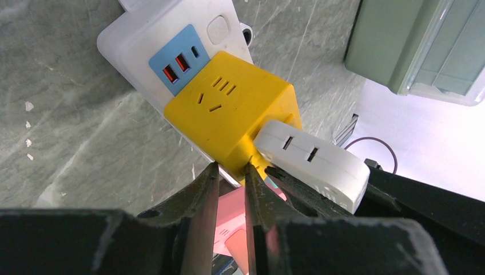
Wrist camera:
**Question:** Sweeping your gaze from the left side of the picture, which of the raised yellow outlet near 229,109 or the plug near 311,160 would you notice earlier?
A. the raised yellow outlet
B. the plug
**Answer:** A

**Question:** Printed on a clear overhead transparency and flipped over, which side of the plug near 311,160 would the raised yellow outlet near 229,109 show up on, left or right?
A. right
B. left
**Answer:** A

